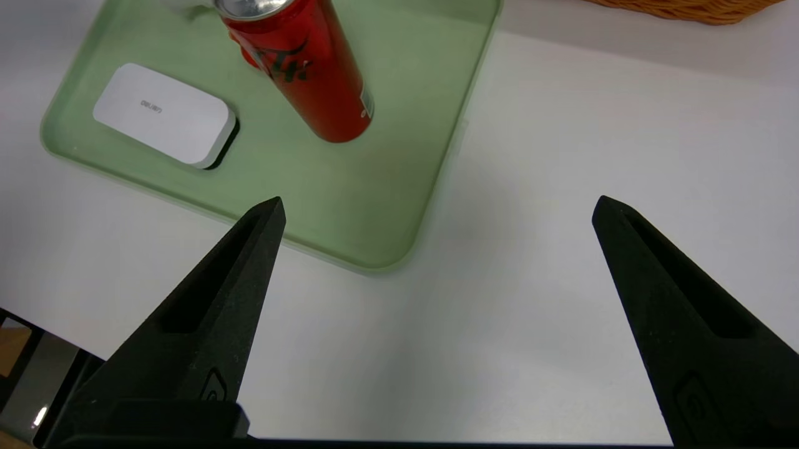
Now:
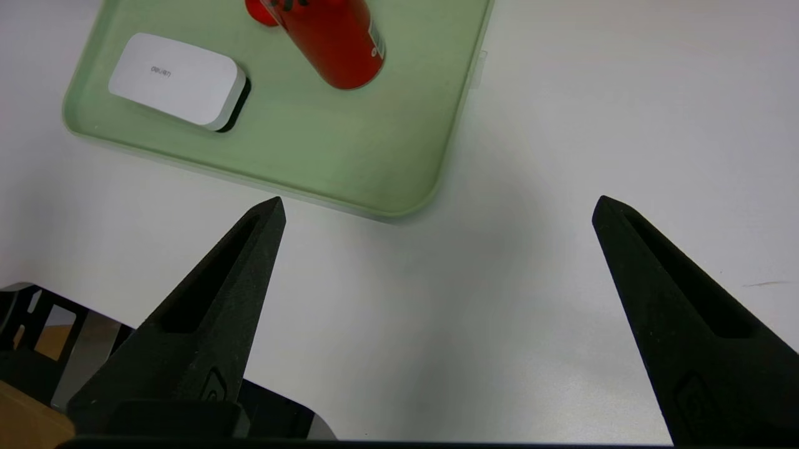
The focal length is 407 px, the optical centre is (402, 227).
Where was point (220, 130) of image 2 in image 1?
[206, 168]
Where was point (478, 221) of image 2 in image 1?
[450, 282]
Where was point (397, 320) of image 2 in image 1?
[369, 370]
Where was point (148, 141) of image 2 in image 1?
[130, 170]
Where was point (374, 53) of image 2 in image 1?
[364, 115]
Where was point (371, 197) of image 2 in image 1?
[351, 250]
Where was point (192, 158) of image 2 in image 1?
[175, 192]
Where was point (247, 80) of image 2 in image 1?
[237, 121]
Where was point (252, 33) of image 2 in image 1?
[245, 74]
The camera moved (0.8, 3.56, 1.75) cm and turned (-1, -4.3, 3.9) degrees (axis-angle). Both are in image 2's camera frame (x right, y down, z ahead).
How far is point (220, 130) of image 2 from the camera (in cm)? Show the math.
In image 1: (206, 168)
Lens distortion: small
Corrected for the turn = (206, 168) rotated by (1, 4.3, -3.9) degrees = (238, 175)
Disparity in y = 175 − 130 = 45 px
Pixels from centre = 175 − 227 = -52 px
Depth = (focal length × move down − pixels from centre × move ahead) ÷ disparity = (407 × 3.56 − (-52) × 1.75) ÷ 45 = (1448.92 − (-91)) ÷ 45 = 1539.92 ÷ 45 = 34.2 cm
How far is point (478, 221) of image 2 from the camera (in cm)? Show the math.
In image 1: (450, 282)
Lens distortion: small
Corrected for the turn = (450, 282) rotated by (1, 4.3, -3.9) degrees = (485, 271)
Disparity in y = 271 − 221 = 50 px
Pixels from centre = 271 − 227 = 44 px
Depth = (focal length × move down − pixels from centre × move ahead) ÷ disparity = (407 × 3.56 − 44 × 1.75) ÷ 50 = (1448.92 − 77) ÷ 50 = 1371.92 ÷ 50 = 27.4 cm
